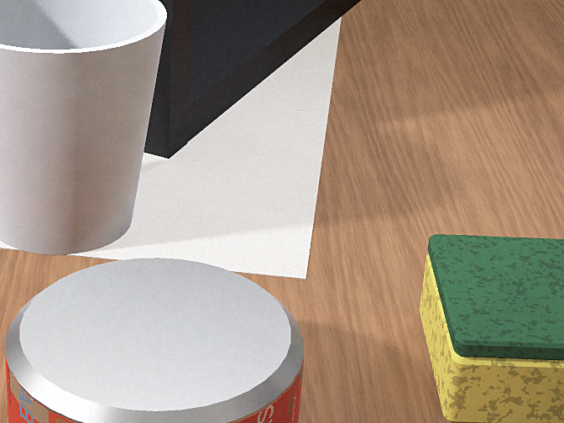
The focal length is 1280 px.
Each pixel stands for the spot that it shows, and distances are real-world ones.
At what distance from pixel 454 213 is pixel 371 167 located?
0.048 metres

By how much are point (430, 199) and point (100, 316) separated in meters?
0.192

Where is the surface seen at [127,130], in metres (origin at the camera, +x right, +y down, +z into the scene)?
(-0.054, -0.028, 0.447)

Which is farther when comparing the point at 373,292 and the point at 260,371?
the point at 373,292

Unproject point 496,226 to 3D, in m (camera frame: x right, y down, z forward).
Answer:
(0.084, 0.006, 0.504)

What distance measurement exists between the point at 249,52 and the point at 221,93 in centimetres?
3.8

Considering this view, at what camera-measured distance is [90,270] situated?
38.9 centimetres

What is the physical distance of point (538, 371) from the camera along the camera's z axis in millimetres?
381

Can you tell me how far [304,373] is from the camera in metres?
0.409

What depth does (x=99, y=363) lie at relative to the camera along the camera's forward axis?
13.70 inches

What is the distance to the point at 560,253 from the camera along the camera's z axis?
1.394 ft

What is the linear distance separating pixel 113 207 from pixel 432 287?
12.1 cm

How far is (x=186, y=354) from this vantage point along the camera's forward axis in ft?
1.162

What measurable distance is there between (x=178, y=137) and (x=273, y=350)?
7.79 inches

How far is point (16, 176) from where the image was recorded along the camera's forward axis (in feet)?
1.456

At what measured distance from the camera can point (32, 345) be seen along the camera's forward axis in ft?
1.159

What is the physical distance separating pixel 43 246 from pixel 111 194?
31 mm

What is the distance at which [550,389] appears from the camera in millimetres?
385

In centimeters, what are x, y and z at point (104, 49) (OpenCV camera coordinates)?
(-5.8, -5.3, 41.9)
